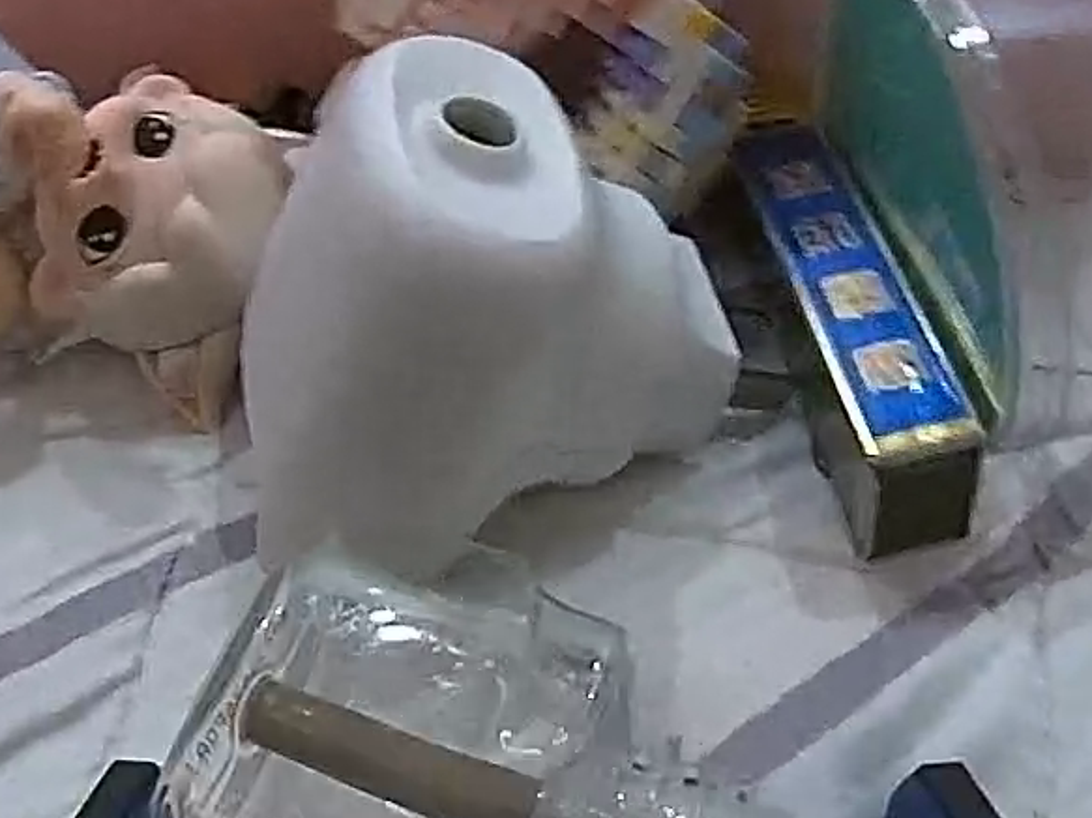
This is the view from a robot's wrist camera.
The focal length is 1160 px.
Q: Assuming the axes x right, y down, z forward, what is the location of the pink doll in millimetres relative to the camera?
A: (-57, -39, 146)
